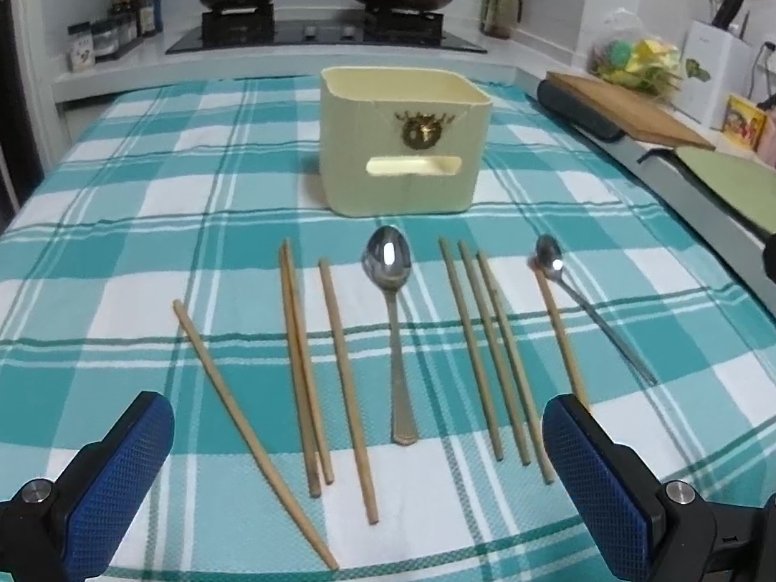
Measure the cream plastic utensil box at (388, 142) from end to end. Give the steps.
True span ~ 16.3 cm
Endpoints: (320, 141), (484, 144)
Span in the image = sqrt((484 - 320)**2 + (144 - 141)**2) = 164 px
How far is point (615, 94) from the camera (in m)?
0.708
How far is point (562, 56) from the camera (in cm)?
100.1
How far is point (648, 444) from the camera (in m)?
0.243
